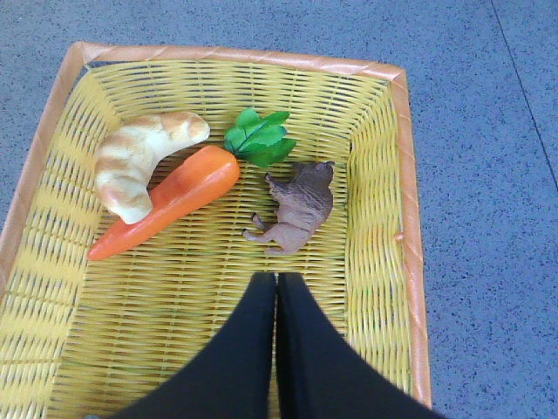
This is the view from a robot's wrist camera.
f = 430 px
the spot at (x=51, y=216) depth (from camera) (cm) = 32
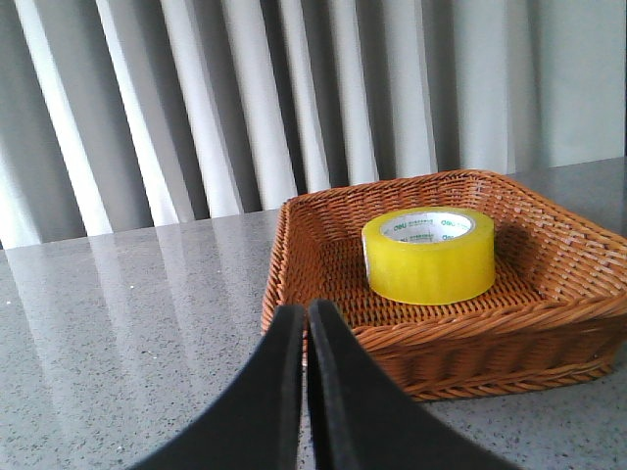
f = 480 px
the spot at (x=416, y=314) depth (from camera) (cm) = 38
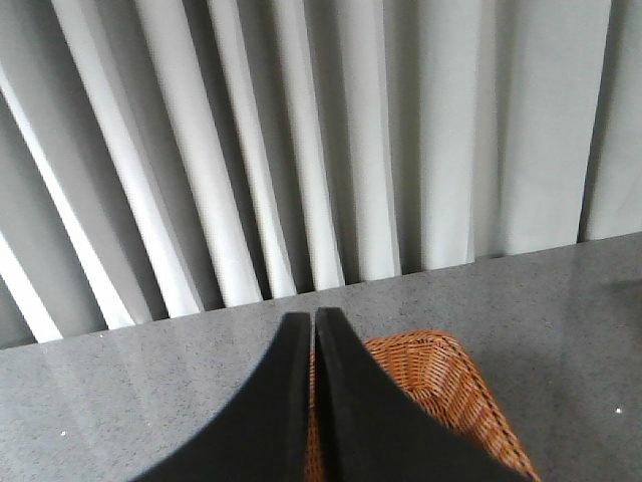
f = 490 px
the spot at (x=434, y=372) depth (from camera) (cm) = 58
